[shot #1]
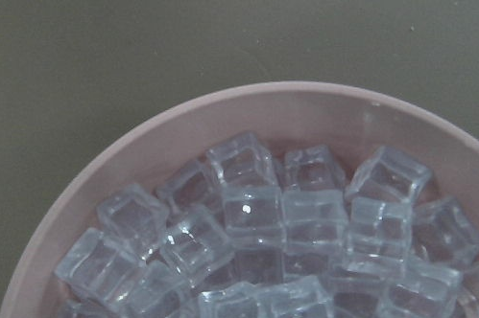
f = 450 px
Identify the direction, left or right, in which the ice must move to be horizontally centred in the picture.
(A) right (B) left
(A) right
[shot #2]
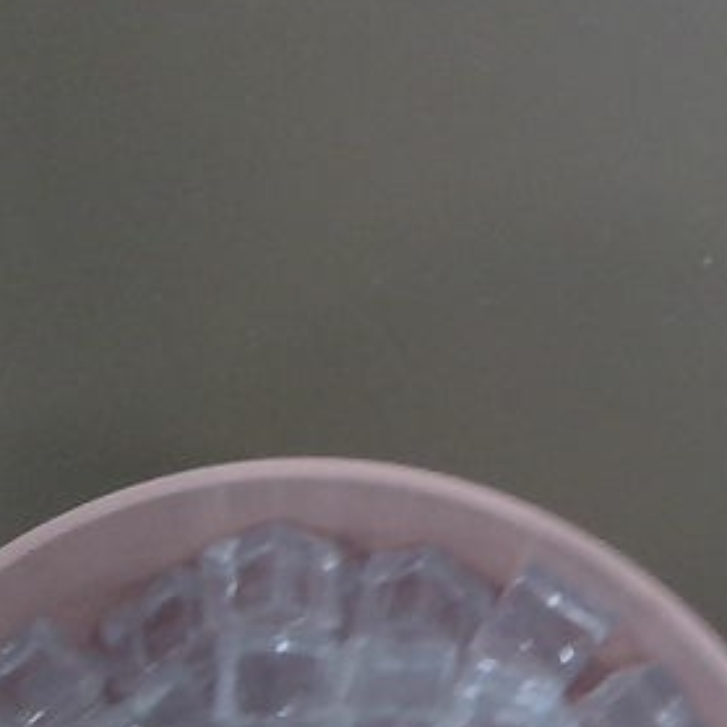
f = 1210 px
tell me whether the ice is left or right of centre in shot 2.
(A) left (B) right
(B) right
